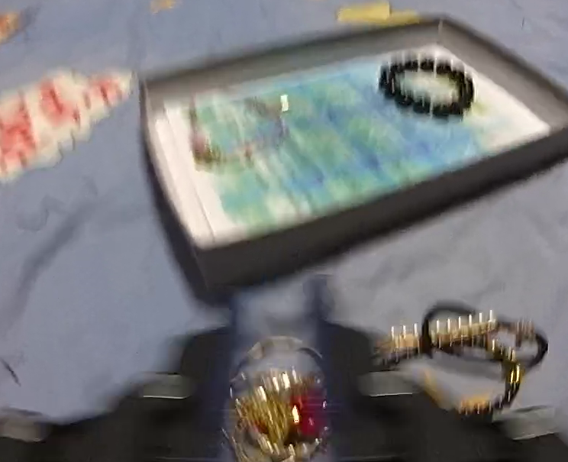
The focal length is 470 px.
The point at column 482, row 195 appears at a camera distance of 0.276 meters.
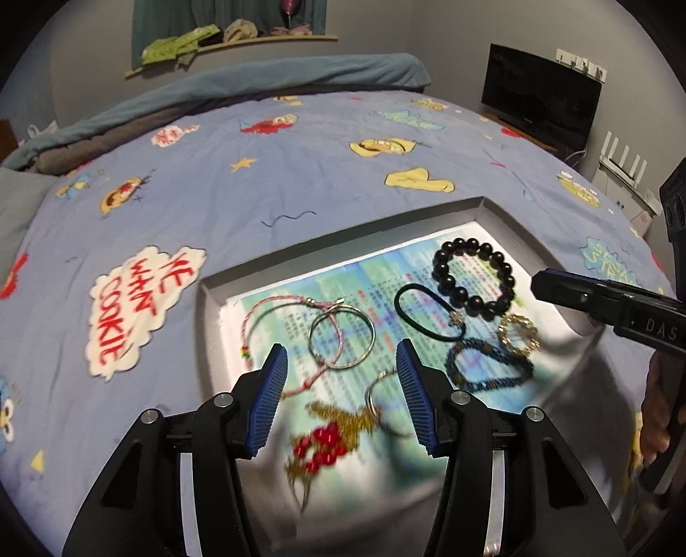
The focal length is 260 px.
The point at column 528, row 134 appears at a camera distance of 1.008 meters.
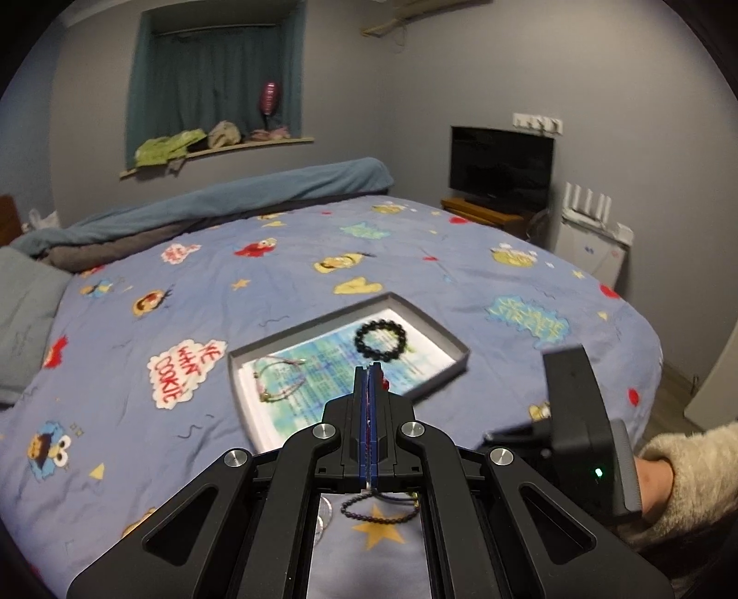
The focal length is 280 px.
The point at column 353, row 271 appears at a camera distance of 0.647 meters.
